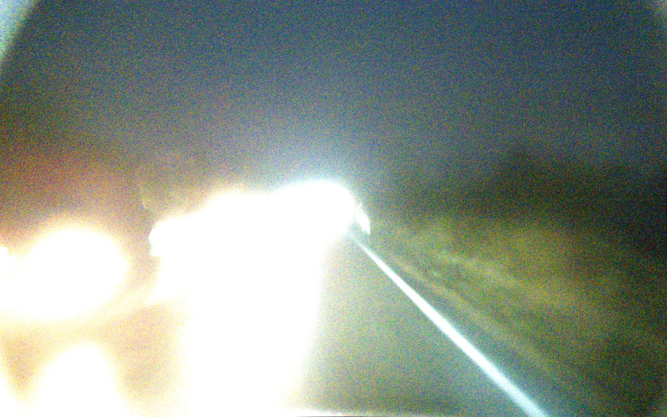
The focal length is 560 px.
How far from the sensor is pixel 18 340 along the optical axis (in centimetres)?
630

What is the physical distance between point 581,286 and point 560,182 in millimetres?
3080

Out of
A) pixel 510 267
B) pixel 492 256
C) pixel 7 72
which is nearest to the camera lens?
pixel 510 267

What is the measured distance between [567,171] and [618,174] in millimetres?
1435

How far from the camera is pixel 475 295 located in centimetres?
1046

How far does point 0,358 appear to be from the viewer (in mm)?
5613

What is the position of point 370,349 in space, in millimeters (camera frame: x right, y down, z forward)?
(350, 1500, 6138)

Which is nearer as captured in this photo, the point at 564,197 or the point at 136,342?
the point at 136,342

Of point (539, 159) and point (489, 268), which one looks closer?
point (539, 159)

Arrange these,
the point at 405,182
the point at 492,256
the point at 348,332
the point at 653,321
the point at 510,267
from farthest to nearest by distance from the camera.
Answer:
the point at 405,182
the point at 492,256
the point at 510,267
the point at 653,321
the point at 348,332

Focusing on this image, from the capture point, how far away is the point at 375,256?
58.3ft

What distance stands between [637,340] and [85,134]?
21.4 metres

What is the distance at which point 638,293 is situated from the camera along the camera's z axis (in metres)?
9.46

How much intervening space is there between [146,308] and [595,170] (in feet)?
30.5

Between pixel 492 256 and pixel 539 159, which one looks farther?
pixel 492 256

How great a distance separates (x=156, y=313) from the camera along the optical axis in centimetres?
795

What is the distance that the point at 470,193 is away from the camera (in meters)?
21.2

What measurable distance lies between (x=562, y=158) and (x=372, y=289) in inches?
246

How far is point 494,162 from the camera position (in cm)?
1978

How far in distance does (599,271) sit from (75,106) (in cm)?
1873

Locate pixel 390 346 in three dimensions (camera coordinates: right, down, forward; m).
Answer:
(0.58, 1.51, 6.29)

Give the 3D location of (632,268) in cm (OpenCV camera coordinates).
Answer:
(602, 123, 1153)

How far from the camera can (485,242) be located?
1881 cm
